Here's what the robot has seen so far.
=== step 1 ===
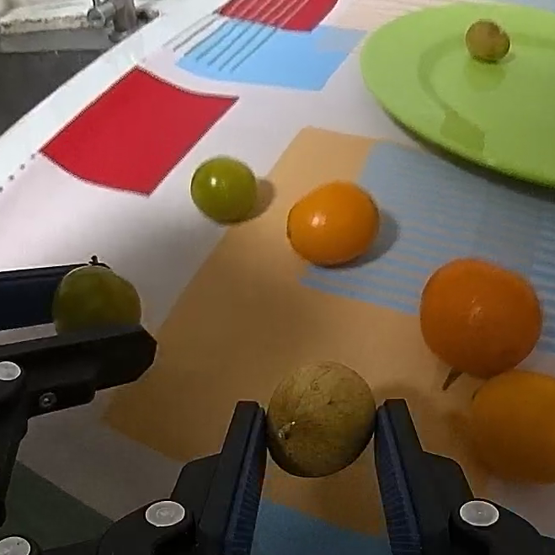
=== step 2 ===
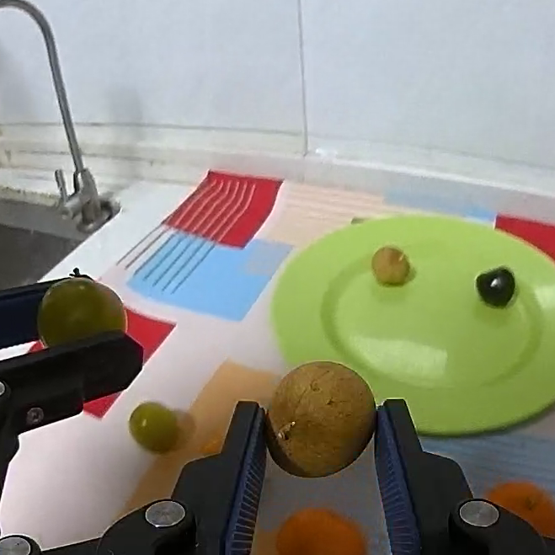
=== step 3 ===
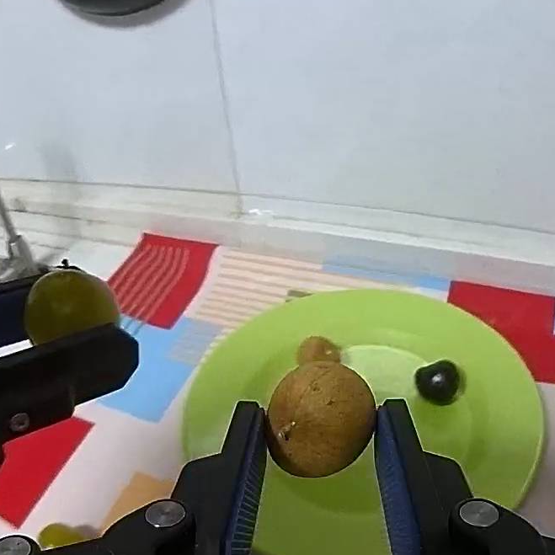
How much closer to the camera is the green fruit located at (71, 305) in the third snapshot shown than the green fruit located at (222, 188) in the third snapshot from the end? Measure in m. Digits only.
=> 0.086
